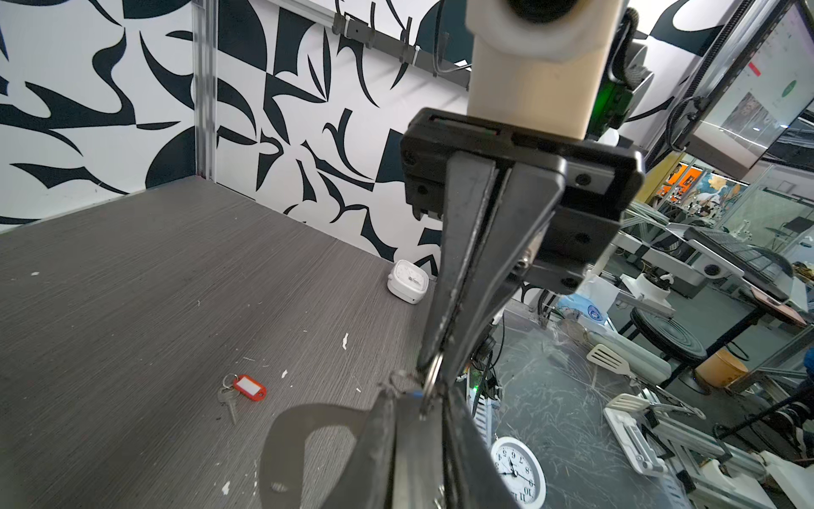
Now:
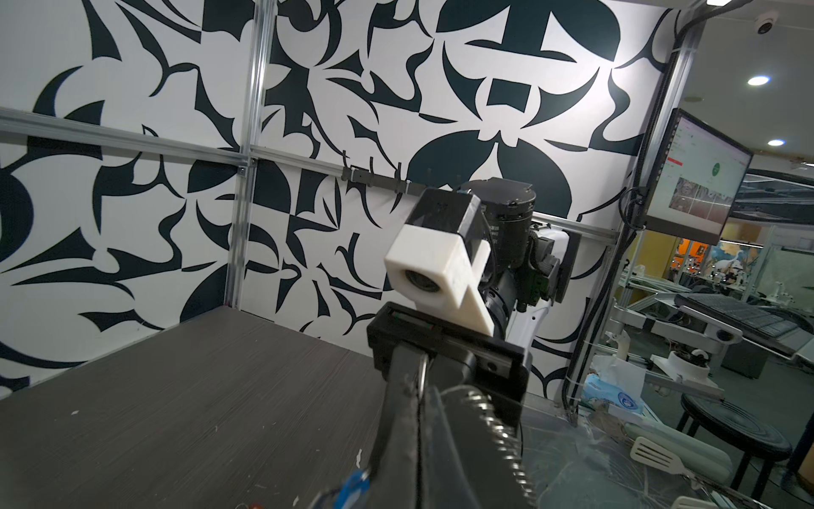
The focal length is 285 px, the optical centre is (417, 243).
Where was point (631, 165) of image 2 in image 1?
[691, 68]
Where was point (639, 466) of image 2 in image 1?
[591, 365]
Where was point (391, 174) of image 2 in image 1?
[396, 34]
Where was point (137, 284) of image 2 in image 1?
[80, 136]
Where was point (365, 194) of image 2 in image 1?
[361, 59]
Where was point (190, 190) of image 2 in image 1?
[127, 14]
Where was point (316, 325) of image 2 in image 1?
[301, 210]
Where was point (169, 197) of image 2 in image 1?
[99, 19]
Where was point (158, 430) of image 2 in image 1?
[136, 299]
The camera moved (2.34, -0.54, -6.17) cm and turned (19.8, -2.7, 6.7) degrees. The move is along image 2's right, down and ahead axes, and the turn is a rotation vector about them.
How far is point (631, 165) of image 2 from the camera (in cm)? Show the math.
Same point in image 1: (691, 68)
Lens distortion: small, but non-square pixels can throw off triangulation
Depth by eye ≈ 67.1 cm
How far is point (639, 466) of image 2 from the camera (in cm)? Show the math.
Same point in image 1: (591, 365)
Lens distortion: small, but non-square pixels can throw off triangulation
Depth by eye ≈ 60.9 cm
